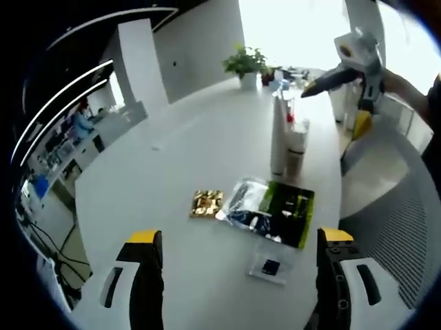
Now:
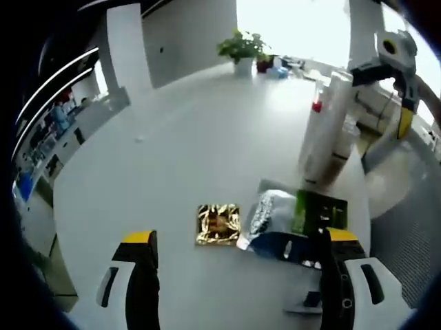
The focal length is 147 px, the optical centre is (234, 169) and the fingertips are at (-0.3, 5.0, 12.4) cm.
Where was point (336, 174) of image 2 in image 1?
[298, 168]
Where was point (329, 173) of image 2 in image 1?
[291, 167]
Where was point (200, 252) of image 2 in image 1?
[193, 223]
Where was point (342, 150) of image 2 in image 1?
[295, 147]
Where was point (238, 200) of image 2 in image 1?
[223, 188]
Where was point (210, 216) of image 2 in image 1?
[202, 198]
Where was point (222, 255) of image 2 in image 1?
[207, 224]
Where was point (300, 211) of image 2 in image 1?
[267, 196]
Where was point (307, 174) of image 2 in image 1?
[272, 168]
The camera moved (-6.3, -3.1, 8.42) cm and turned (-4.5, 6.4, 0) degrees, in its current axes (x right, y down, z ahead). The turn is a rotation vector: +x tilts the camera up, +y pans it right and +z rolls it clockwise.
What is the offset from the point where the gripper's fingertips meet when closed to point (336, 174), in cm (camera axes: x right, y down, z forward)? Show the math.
Match in image 1: (298, 168)
Lens distortion: too large to triangulate
Depth ≈ 17.7 cm
Right of the camera ≈ 15.1 cm
Down from the camera ≈ 0.8 cm
From the fingertips = (right, down, depth) − fingertips = (15.1, 0.8, 17.7) − (-0.3, 5.0, 12.4) = (15.4, -4.2, 5.3) cm
If I closed now, would that point be between the fingertips? no
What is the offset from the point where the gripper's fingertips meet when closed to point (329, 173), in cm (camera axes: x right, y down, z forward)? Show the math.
Match in image 1: (291, 167)
Lens distortion: too large to triangulate
Depth ≈ 18.0 cm
Right of the camera ≈ 13.9 cm
Down from the camera ≈ 0.6 cm
From the fingertips = (right, down, depth) − fingertips = (13.9, 0.6, 18.0) − (-0.3, 5.0, 12.4) = (14.2, -4.4, 5.6) cm
If I closed now, would that point be between the fingertips? no
